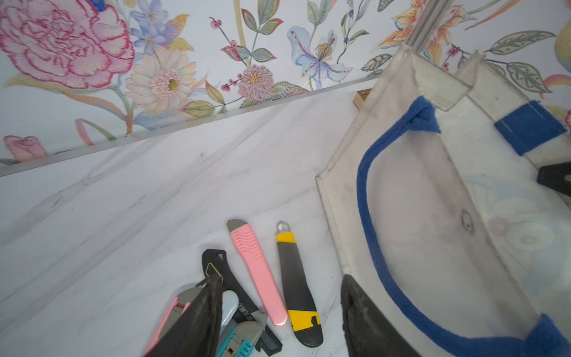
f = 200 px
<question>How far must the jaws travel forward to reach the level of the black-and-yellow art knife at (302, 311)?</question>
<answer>About 10.2 cm, forward only.</answer>
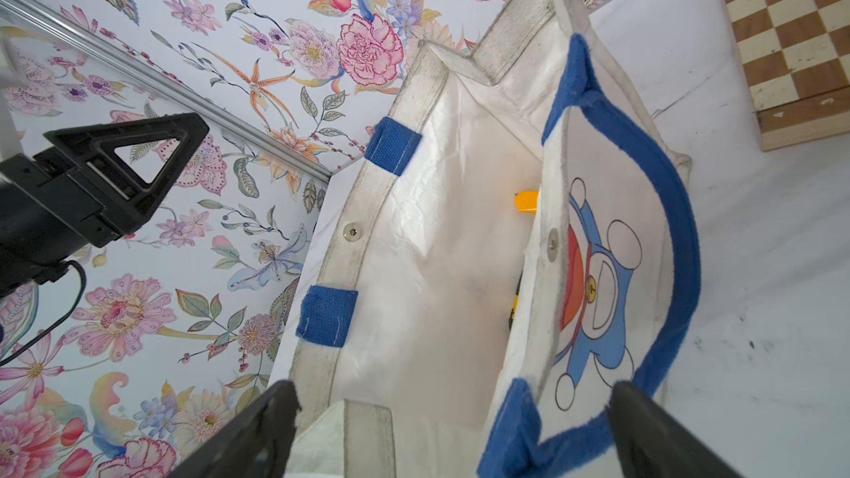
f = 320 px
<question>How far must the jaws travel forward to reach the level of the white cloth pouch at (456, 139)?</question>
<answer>About 22.5 cm, forward only.</answer>
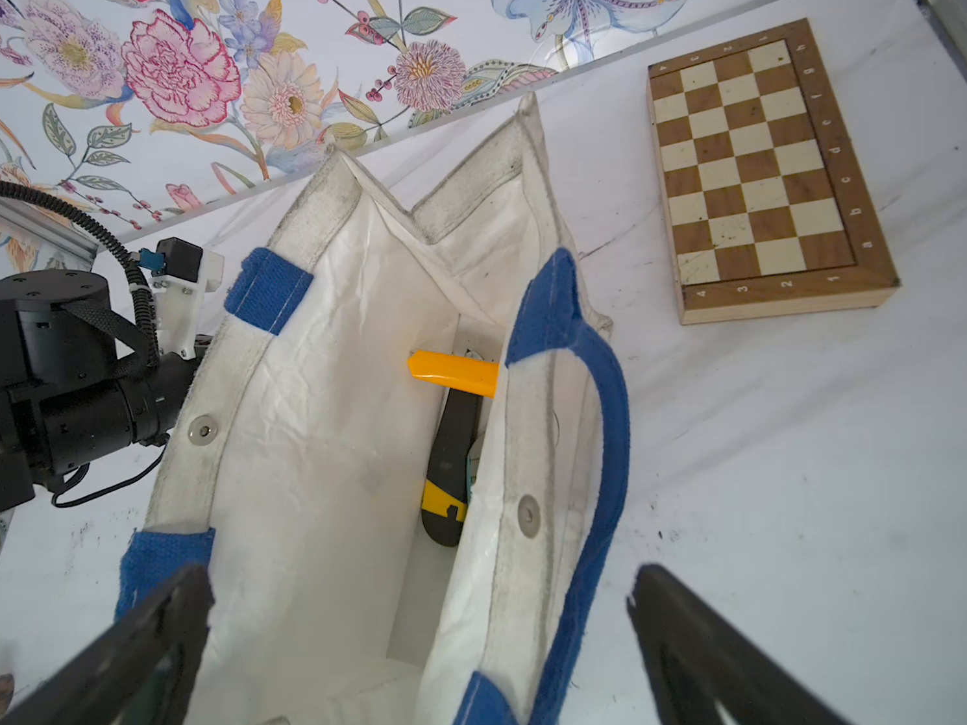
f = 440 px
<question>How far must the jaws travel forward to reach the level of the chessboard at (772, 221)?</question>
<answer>About 27.0 cm, forward only.</answer>
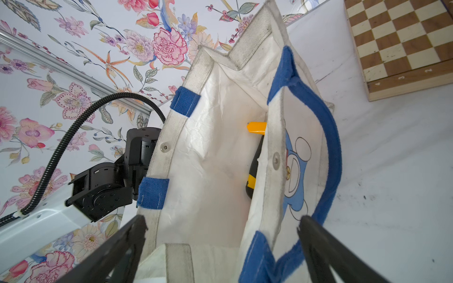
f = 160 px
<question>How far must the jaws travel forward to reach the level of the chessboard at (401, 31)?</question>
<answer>About 24.1 cm, forward only.</answer>
